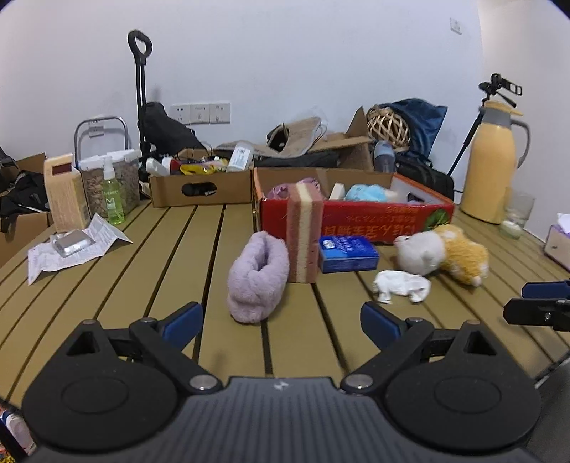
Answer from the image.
- Would a person carrying the blue packet over to the yellow thermos have to move it toward the right or the left side of the photo?
- right
- Is the 96 millimetres opening of the gripper wide enough for the lilac fuzzy slipper?
- yes
- In comparison to the green bottle, how is the crumpled white cloth at (x=401, y=285) placed relative to the camera: farther or closer?
- closer
- Would you say the pink sponge block at (x=305, y=232) is narrower than 20 millimetres?
- no
